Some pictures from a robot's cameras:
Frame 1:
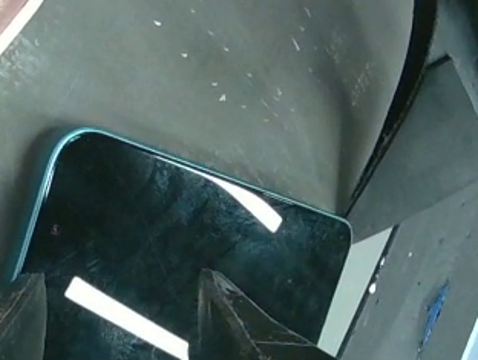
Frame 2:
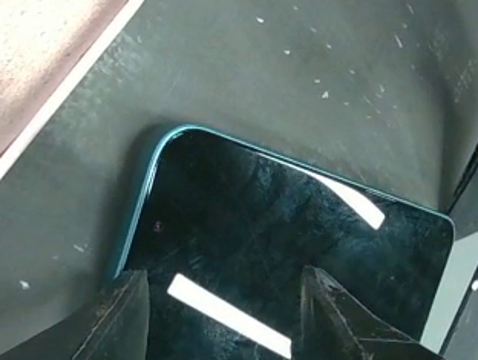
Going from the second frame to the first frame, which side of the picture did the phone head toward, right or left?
left
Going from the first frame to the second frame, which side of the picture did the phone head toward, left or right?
right
